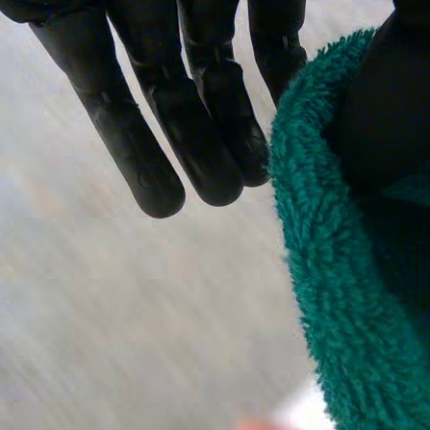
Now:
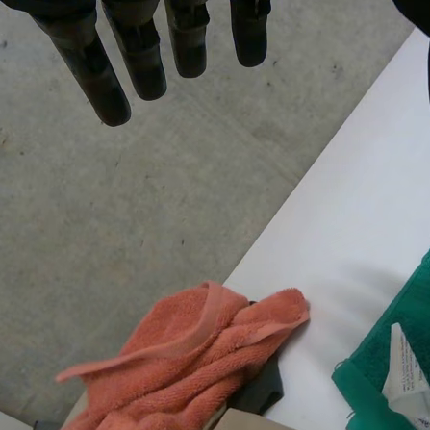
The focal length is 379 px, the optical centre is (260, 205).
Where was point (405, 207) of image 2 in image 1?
out of view
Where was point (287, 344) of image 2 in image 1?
out of view
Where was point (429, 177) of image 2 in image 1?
out of view
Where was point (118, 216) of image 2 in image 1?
[194, 302]
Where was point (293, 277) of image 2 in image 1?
out of view
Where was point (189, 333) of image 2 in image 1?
out of view
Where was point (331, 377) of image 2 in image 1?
out of view
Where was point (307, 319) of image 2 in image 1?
out of view
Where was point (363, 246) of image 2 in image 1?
out of view
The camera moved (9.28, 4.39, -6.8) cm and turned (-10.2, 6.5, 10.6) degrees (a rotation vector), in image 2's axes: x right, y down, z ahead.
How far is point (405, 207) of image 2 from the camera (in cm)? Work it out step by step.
Match in image 1: out of view, so can't triangulate
Depth by eye ≈ 34.8 cm
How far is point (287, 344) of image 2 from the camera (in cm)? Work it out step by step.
Match in image 1: out of view, so can't triangulate
Depth by eye ≈ 35.4 cm
